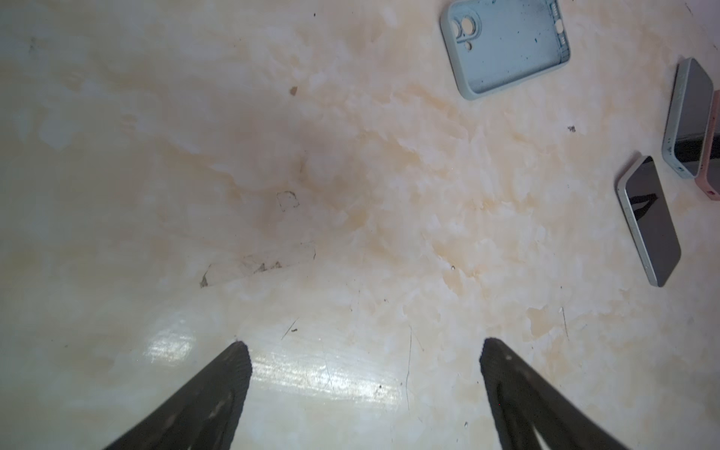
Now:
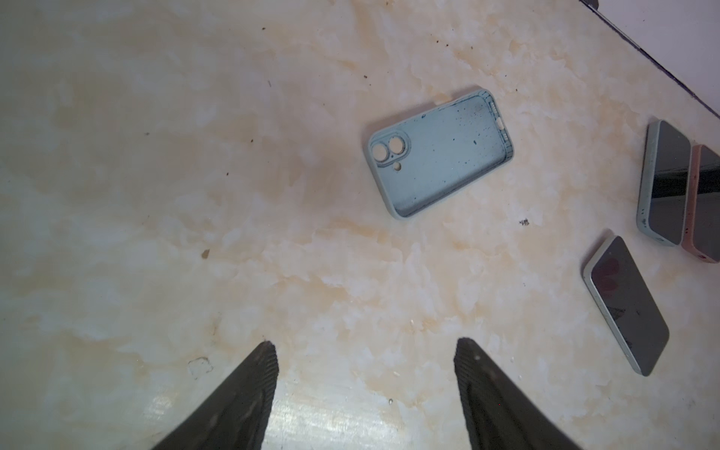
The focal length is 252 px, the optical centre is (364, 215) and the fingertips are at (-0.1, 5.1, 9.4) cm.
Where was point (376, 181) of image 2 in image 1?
[450, 56]
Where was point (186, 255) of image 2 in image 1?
[276, 87]
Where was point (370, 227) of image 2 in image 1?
[441, 101]
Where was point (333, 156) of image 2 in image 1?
[411, 22]
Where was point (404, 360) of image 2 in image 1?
[465, 232]
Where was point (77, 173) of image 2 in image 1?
out of view
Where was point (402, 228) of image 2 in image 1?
[469, 108]
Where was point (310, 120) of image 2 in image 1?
out of view
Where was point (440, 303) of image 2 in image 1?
[498, 187]
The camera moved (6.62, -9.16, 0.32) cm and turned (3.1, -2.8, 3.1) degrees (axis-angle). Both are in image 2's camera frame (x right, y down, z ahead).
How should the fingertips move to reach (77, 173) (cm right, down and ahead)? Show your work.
Match in image 1: out of view, so can't triangulate
Depth ≈ 15.6 cm
Right of the camera ≈ -17.9 cm
Down from the camera ≈ -2.4 cm
Offset = (right, down, depth) - fingertips = (-17.9, -2.4, 15.6) - (-0.1, 5.1, 9.4) = (-17.8, -7.5, 6.2) cm
Is that point where the fingertips would close? no
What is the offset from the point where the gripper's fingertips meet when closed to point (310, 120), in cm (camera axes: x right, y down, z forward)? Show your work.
Match in image 1: out of view, so can't triangulate
Depth ≈ 20.3 cm
Right of the camera ≈ -4.4 cm
Down from the camera ≈ -7.1 cm
Offset = (right, down, depth) - fingertips = (-4.4, -7.1, 20.3) - (-0.1, 5.1, 9.4) = (-4.3, -12.2, 10.9) cm
Is that point where the fingertips would close? no
